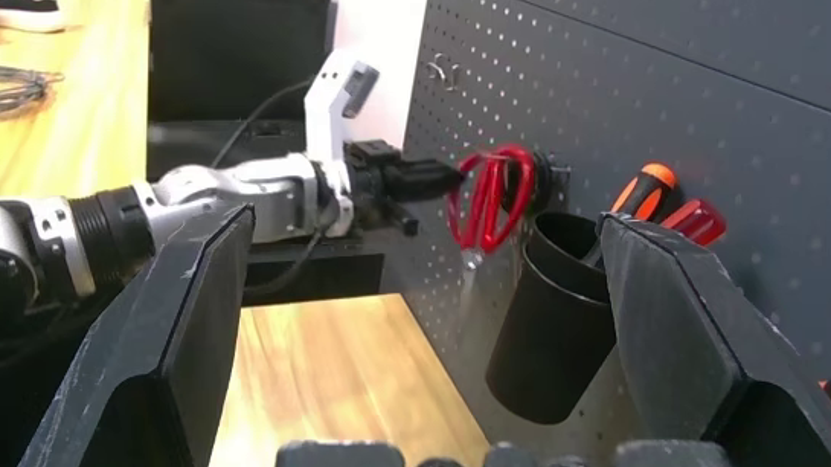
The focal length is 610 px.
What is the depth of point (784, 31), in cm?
31.3
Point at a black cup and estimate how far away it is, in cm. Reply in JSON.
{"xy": [555, 341], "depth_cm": 34.7}
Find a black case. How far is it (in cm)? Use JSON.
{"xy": [237, 35], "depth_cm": 152.1}
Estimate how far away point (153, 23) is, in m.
1.434
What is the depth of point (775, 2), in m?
0.318
